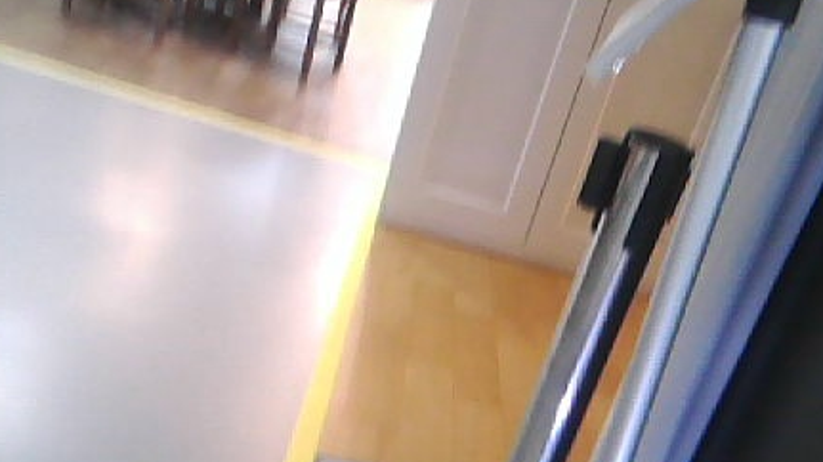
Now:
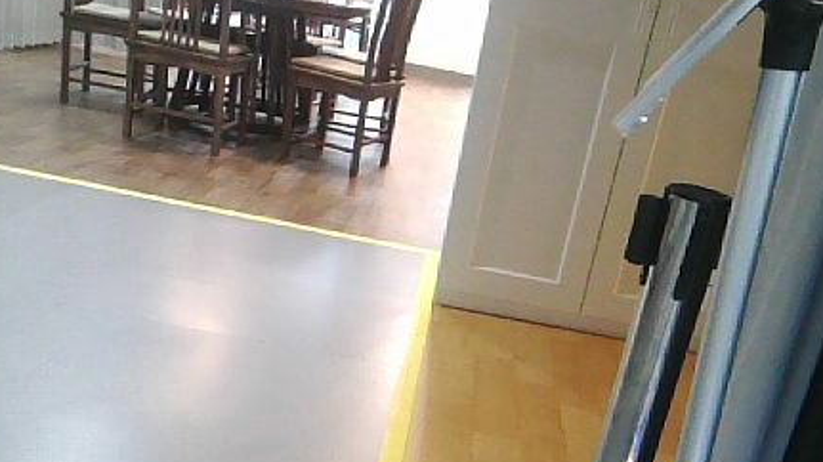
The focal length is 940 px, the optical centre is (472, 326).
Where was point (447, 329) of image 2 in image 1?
[390, 249]
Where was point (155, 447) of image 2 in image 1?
[75, 348]
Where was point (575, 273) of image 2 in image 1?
[523, 203]
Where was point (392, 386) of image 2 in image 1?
[328, 303]
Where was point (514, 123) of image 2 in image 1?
[475, 41]
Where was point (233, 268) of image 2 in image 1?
[171, 165]
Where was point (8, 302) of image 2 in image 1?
out of view
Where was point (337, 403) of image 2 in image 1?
[269, 317]
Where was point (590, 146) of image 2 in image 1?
[551, 73]
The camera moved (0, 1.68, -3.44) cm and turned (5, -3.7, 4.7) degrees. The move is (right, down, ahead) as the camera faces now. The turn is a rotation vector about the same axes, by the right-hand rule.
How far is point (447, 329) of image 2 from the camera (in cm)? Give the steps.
Same point in image 1: (390, 249)
Lens distortion: small
Corrected for the turn = (390, 249) rotated by (-5, 3.7, -4.7) degrees = (448, 336)
Disparity in y = 336 - 329 = 7 px, too small to triangulate
Depth by eye: about 281.0 cm
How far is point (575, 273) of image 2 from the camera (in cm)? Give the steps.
Same point in image 1: (523, 203)
Lens distortion: small
Corrected for the turn = (523, 203) rotated by (-5, 3.7, -4.7) degrees = (577, 279)
Disparity in y = 279 - 273 = 6 px, too small to triangulate
Depth by eye: about 297.9 cm
